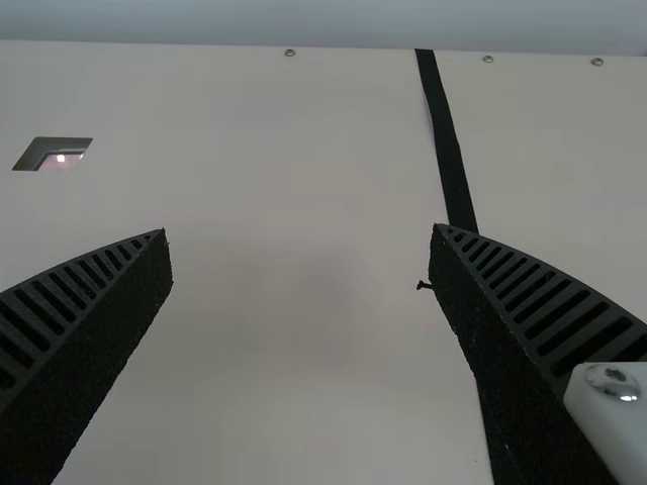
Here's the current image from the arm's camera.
Let me check the distance from the surface at (384, 390) to the surface at (271, 153). Give it in cm. Leave out the unit. 25.1
Compute the depth of the surface at (565, 208) in camera coordinates. Give it in cm. Leave out the unit. 35.7
Please report how much more distance separates the camera from the surface at (271, 153) than from the surface at (384, 390). Give it in cm. Leave out the unit. 13.9
In terms of distance to the camera, which is greater: the surface at (332, 462) or the surface at (542, 66)? surface at (542, 66)
Measure the straight-line distance from the surface at (102, 268) to the surface at (250, 422). Give it in cm. Leave out the unit. 18.8
Distance of the surface at (102, 268) from the lens? Give it in cm. Leave out the unit. 9.7
The surface at (250, 422) is how far from the camera? Give it in cm. Leave out the unit. 25.0
